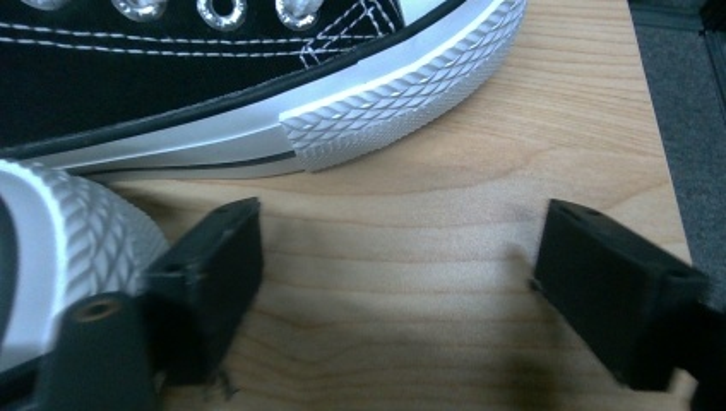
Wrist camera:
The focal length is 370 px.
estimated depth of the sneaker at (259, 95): 87 mm
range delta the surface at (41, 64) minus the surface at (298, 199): -40 mm
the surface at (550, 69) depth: 137 mm
